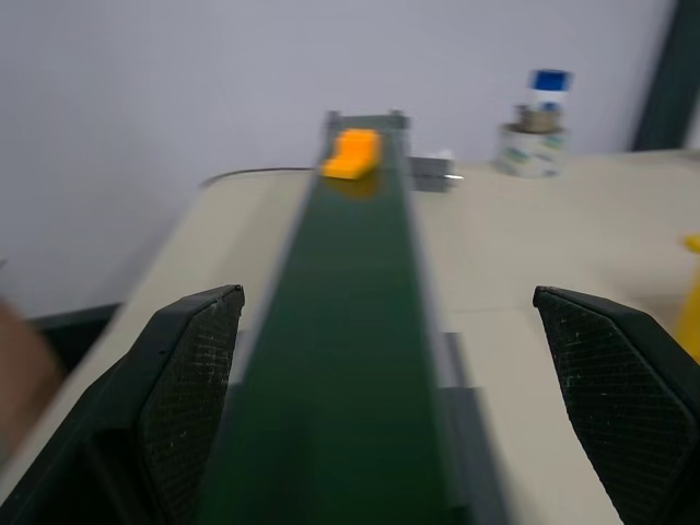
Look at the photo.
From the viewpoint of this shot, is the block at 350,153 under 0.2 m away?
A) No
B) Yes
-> A
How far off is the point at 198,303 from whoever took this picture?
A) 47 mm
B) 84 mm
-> B
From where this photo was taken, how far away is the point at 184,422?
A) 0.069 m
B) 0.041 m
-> A
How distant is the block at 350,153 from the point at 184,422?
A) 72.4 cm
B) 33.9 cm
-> B
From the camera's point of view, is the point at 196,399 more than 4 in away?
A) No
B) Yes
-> A
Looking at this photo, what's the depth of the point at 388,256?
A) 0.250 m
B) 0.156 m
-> A
